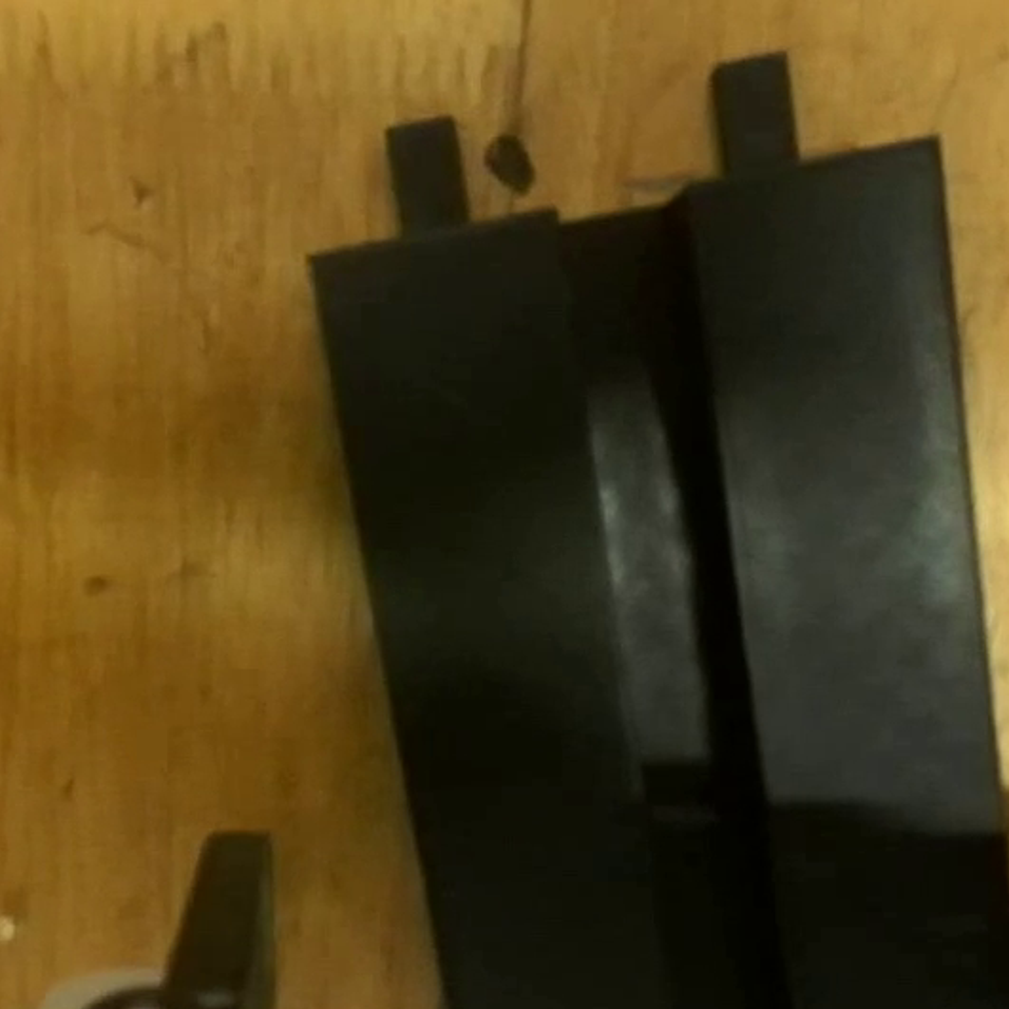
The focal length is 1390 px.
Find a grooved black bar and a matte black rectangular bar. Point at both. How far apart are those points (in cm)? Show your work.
Grooved black bar: pixel (747, 82), depth ≈ 14.9 cm
Matte black rectangular bar: pixel (823, 263), depth ≈ 13.9 cm
Gap in the image plane ≈ 2.3 cm
Depth gap = 14.9 - 13.9 = 1.0 cm
Distance = √(gap in the image plane² + depth gap²) = √(2.3² + 1.0²) = 2.5 cm
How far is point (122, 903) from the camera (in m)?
0.17
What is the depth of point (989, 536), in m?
0.16
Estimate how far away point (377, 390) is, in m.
0.15
